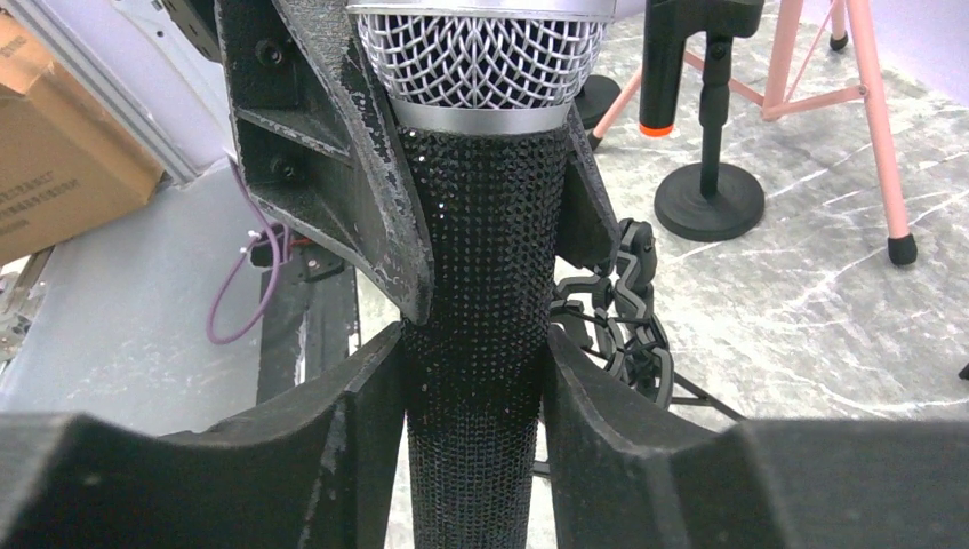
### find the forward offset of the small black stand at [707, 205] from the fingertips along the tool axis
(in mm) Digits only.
305

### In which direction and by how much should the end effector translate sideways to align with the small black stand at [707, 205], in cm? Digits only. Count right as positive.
+22.8

